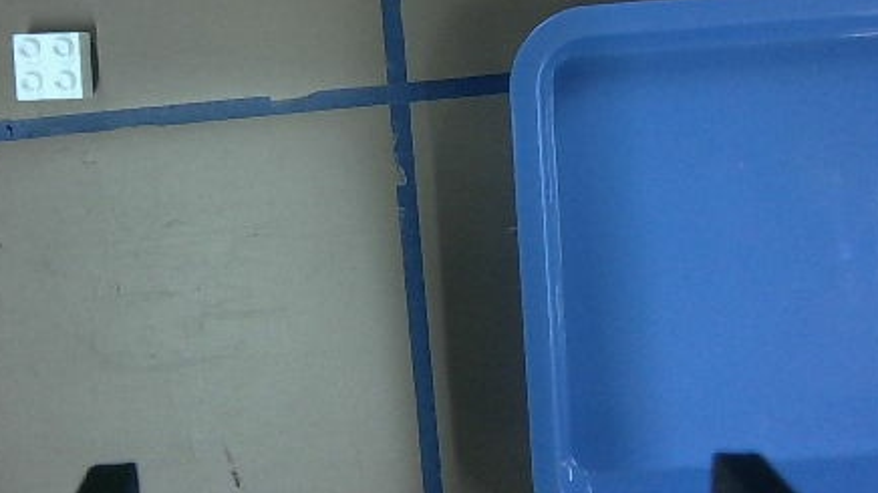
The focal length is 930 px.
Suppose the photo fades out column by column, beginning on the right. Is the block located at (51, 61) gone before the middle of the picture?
no
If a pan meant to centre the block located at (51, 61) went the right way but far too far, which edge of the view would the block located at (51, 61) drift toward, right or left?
right
